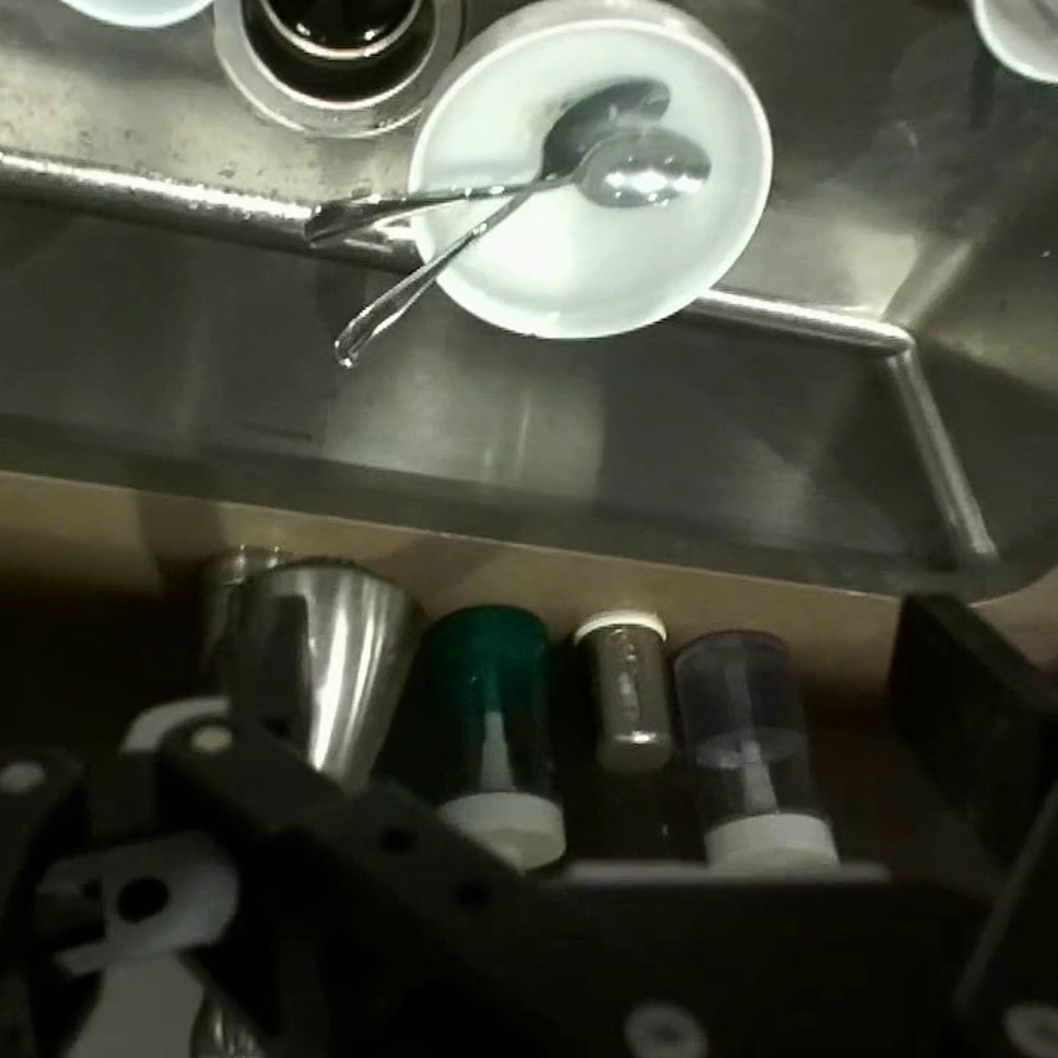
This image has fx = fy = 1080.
**To bring the handle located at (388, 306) horizontally closer to the metal cylinder located at (623, 634), is moving it rightward in the image the wrong way?**
no

**After an up-down flip of the picture, where would the handle sit relative to the metal cylinder located at (623, 634): left or right?**
left

